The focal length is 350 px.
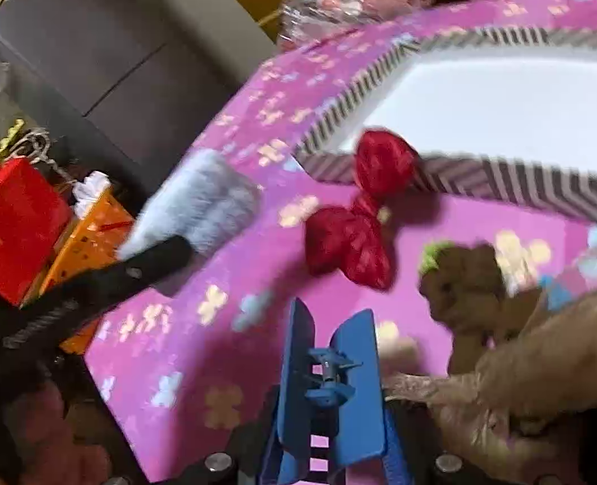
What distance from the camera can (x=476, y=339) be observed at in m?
0.125

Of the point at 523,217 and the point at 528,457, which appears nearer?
the point at 528,457

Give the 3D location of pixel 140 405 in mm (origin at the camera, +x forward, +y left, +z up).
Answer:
(287, 160, -152)

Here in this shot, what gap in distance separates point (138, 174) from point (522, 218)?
1342 millimetres

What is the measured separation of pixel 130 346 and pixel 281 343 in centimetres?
25.1

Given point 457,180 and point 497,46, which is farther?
point 497,46

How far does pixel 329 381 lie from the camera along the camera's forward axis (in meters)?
0.108

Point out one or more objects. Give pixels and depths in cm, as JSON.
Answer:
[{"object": "brown scrunchie", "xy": [462, 289], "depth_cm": 13.4}, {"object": "shiny red fabric bow", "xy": [361, 215], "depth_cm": 21.3}]

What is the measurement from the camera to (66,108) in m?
1.006

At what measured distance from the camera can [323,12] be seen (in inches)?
33.10

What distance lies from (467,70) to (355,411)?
0.363 metres

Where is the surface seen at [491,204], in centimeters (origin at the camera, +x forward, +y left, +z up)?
(19.2, -11.9, 2.8)

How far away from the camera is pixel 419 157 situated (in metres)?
0.205

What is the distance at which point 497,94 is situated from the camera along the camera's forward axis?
257mm

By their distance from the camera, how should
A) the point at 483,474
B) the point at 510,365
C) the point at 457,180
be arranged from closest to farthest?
the point at 483,474
the point at 510,365
the point at 457,180

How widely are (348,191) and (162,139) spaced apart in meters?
1.204

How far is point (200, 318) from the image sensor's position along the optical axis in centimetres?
30.6

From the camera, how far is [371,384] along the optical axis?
0.100 meters
